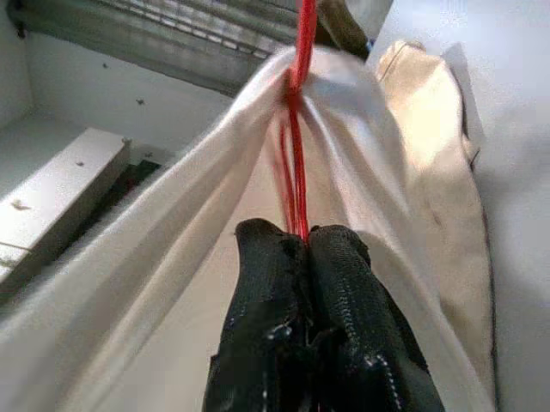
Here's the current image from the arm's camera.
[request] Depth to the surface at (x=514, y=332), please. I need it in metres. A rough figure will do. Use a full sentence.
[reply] The distance between the lens and the surface at (x=514, y=332) is 0.17 m.
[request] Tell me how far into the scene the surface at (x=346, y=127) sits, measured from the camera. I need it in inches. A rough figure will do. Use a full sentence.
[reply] The surface at (x=346, y=127) appears at a camera distance of 5 in.
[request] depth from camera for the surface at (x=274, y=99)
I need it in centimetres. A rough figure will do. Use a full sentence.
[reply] The surface at (x=274, y=99) appears at a camera distance of 12 cm.
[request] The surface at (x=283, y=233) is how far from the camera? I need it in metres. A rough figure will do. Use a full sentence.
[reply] The depth of the surface at (x=283, y=233) is 0.09 m.
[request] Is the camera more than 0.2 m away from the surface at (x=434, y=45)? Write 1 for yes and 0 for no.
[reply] 1
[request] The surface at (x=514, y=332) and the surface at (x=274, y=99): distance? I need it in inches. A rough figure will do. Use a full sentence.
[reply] Between the surface at (x=514, y=332) and the surface at (x=274, y=99), the distance is 6 in.
